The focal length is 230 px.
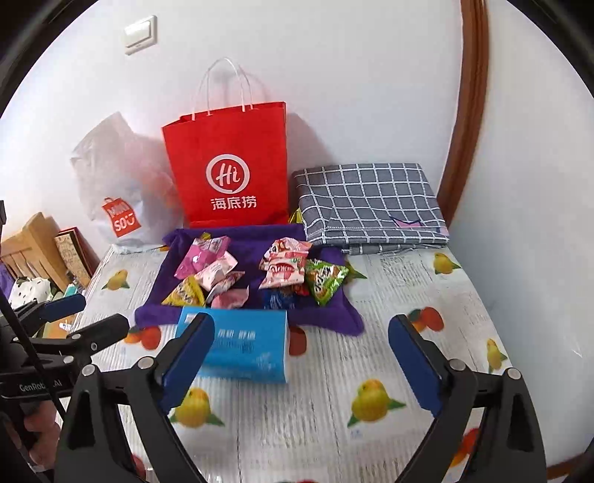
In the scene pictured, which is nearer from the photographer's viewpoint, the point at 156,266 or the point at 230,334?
the point at 230,334

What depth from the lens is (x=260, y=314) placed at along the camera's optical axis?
29.3 cm

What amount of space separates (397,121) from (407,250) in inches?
12.43

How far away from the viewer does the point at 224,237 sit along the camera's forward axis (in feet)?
1.288

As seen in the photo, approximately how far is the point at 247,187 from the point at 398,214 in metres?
0.334

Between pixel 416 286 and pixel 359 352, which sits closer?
pixel 359 352

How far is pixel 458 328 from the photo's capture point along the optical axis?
321 millimetres

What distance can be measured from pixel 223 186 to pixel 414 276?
0.416m

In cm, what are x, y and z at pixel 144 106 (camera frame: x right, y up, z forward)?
(-37.1, 34.5, 35.6)

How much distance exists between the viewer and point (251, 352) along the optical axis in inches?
9.88

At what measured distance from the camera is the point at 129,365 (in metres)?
0.262

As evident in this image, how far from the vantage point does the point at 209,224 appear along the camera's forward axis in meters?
0.469

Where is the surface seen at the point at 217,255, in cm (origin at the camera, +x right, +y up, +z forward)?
(-14.9, -0.4, 38.4)

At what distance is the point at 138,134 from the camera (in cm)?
40.0

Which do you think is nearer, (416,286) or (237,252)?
(416,286)

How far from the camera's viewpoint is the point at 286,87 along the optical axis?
0.395 meters

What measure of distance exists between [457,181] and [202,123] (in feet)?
2.136

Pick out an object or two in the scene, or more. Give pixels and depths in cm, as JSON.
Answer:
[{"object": "purple cloth", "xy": [327, 315], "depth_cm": 32.6}, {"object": "blue box", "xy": [245, 350], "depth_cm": 25.3}]
